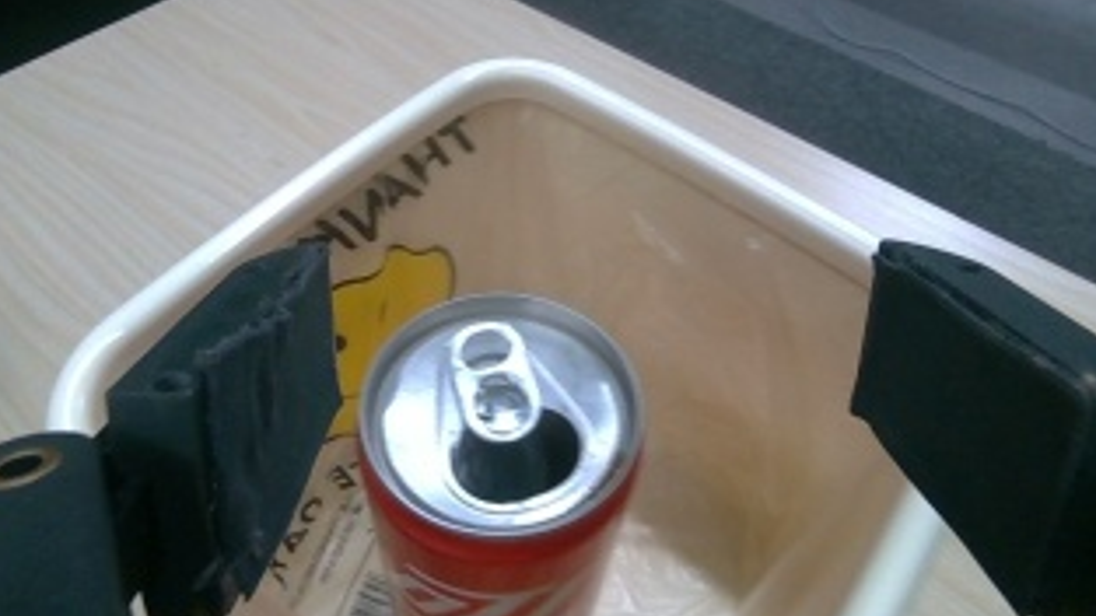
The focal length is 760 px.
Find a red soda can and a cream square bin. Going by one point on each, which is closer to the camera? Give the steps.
Red soda can: pixel (498, 407), depth ≈ 14.6 cm
Cream square bin: pixel (519, 187), depth ≈ 24.7 cm
Depths: 14.6 < 24.7
Closer: red soda can
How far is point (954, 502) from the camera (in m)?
0.08
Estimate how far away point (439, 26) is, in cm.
49.5
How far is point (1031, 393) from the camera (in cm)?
7.1
